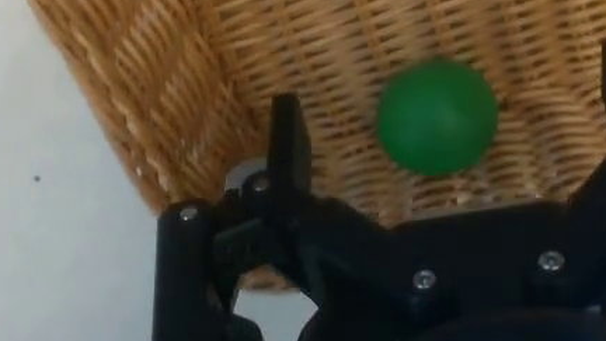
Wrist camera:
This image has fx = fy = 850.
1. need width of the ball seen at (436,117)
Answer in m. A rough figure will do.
Around 0.04 metres
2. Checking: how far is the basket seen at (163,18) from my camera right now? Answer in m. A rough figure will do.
Around 0.30 metres
